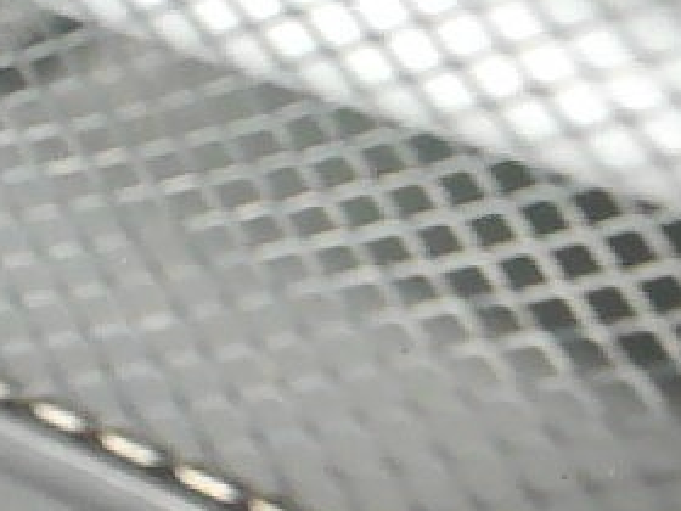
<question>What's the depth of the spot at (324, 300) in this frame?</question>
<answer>152mm</answer>
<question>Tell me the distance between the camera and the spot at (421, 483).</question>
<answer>136mm</answer>
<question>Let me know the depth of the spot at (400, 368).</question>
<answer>146mm</answer>
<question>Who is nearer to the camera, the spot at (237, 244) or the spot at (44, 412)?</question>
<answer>the spot at (44, 412)</answer>
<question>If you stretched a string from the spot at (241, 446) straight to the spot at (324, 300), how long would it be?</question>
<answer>23mm</answer>
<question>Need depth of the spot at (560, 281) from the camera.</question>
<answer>149mm</answer>
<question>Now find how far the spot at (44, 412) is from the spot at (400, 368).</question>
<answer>44mm</answer>
